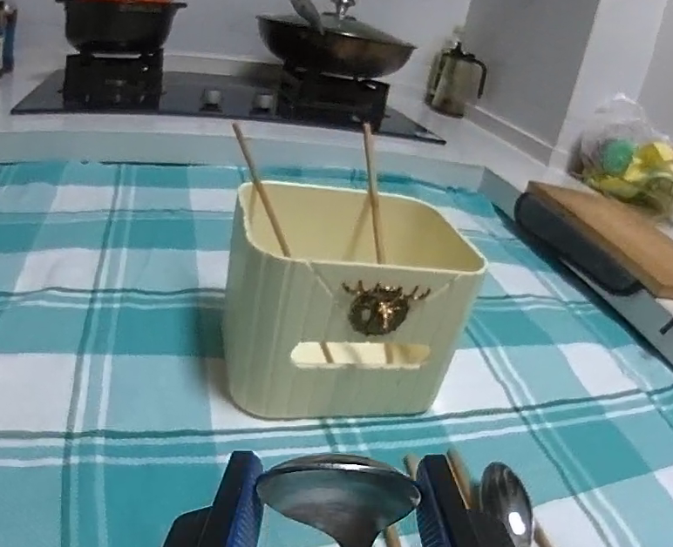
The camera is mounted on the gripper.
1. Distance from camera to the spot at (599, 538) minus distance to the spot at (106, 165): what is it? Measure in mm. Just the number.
-392
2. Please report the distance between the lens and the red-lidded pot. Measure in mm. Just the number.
802
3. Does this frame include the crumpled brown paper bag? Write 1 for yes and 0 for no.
0
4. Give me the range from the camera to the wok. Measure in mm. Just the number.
901
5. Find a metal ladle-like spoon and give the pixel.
(341, 497)
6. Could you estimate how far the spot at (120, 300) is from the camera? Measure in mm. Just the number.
439
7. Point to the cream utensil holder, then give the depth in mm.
(353, 319), 328mm
